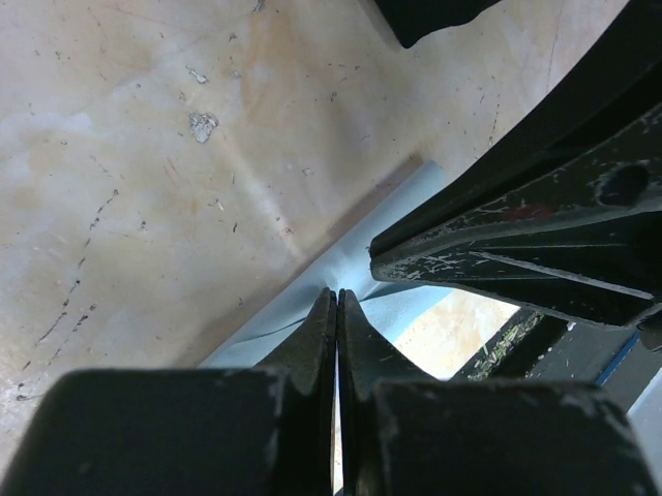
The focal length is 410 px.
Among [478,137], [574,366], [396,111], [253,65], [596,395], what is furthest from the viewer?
[574,366]

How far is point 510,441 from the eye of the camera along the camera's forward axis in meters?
0.030

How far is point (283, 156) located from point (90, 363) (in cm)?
9.1

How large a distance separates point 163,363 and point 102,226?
0.163 feet

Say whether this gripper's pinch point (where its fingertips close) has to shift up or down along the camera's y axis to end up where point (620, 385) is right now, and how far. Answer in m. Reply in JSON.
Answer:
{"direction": "down", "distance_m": 0.081}

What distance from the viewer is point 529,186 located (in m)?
0.095

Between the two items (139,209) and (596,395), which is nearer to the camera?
(596,395)

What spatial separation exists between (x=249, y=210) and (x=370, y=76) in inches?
2.67

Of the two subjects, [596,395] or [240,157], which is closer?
[596,395]

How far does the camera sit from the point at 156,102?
0.390 ft

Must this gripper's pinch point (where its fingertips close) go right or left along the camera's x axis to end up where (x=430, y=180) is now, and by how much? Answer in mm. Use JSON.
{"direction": "right", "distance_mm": 39}

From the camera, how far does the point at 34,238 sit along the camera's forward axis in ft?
0.366

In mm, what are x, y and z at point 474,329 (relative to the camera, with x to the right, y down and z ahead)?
(72, 42, 209)

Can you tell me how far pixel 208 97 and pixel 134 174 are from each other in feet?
0.107

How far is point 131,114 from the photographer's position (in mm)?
117

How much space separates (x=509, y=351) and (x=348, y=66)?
0.199m

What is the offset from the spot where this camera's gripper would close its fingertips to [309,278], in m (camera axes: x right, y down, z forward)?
(-0.011, -0.008, 0.005)

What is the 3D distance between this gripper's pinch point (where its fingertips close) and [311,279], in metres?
0.014

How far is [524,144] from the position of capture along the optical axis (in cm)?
9.9

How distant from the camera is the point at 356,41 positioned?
0.477ft

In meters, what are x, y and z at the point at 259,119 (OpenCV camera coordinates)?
(-0.026, -0.043, 0.135)

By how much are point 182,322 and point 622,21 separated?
144mm

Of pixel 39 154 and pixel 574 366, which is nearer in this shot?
pixel 39 154

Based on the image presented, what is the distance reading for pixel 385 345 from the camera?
94mm

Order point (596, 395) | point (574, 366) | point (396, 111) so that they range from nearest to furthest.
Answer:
point (596, 395), point (396, 111), point (574, 366)

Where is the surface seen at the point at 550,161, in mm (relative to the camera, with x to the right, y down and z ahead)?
(50, -20, 94)

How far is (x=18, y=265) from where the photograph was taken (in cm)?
11.1
